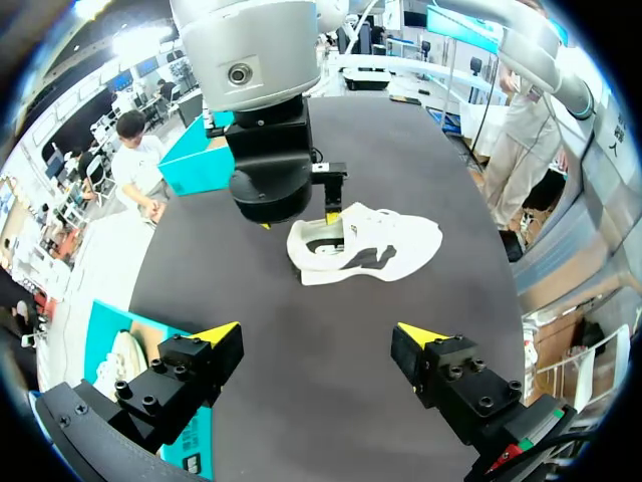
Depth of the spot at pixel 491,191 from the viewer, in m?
It's 1.206 m away.
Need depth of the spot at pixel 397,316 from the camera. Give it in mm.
About 341 mm.
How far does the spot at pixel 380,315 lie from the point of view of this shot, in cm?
I'd say 34.6 cm.
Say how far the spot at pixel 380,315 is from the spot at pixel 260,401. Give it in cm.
Best guess: 26.1 cm.
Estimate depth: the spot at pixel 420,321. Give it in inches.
Roughly 13.0 in from the viewpoint.
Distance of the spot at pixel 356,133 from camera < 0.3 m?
no
